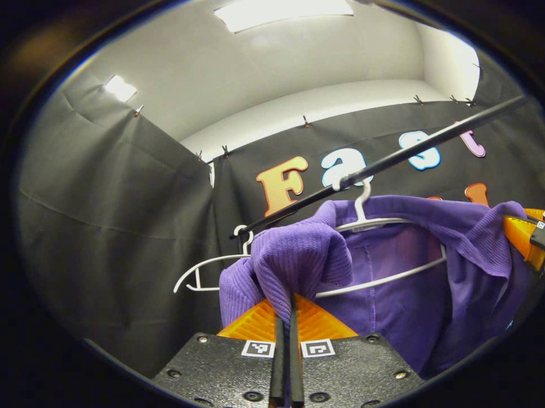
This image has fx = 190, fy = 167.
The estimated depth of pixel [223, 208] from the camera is 100.5 cm.
